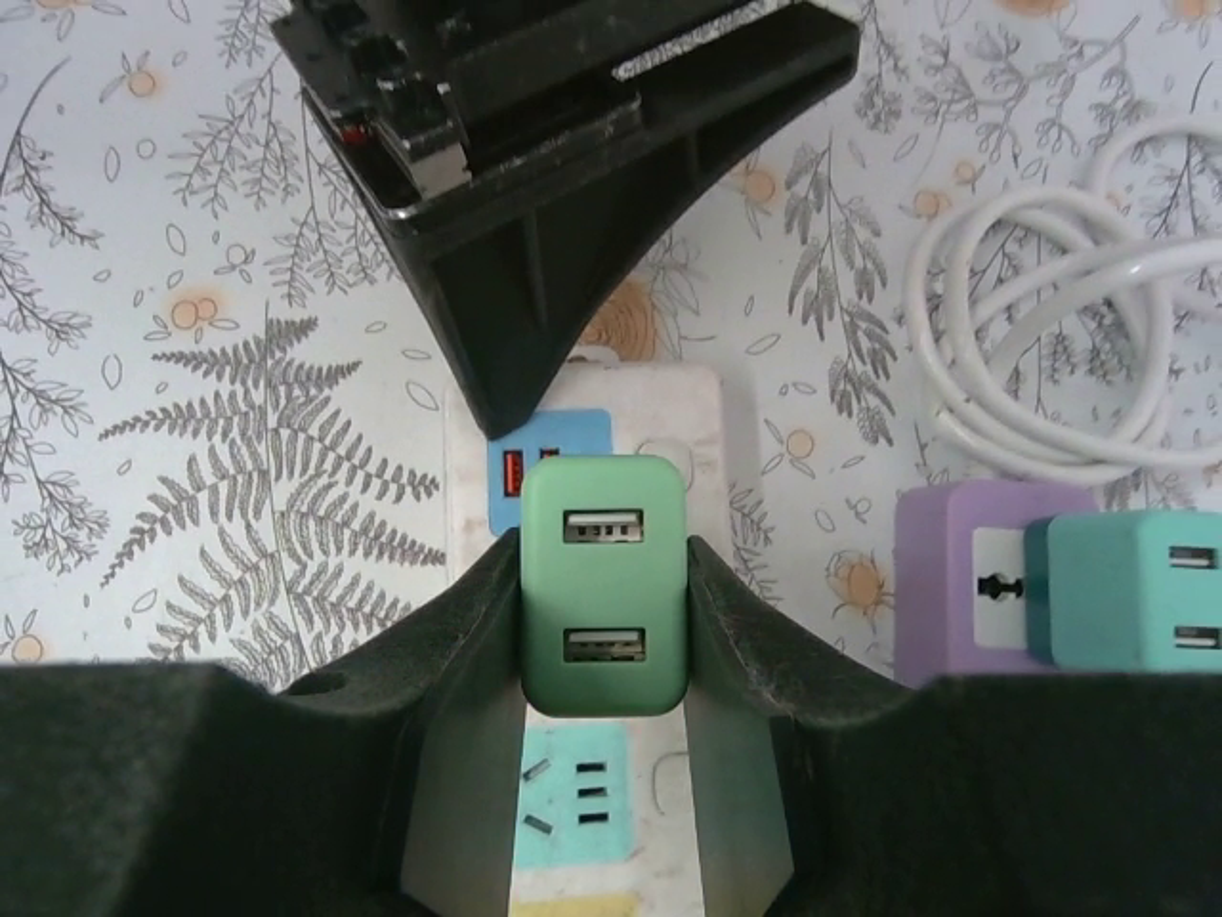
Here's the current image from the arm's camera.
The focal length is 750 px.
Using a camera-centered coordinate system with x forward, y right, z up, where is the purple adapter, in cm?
(21.1, 9.9, -4.2)

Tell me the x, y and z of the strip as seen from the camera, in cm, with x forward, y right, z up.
(21.2, 2.7, 1.3)

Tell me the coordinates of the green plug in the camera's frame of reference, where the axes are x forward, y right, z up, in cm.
(11.7, -0.1, -2.0)

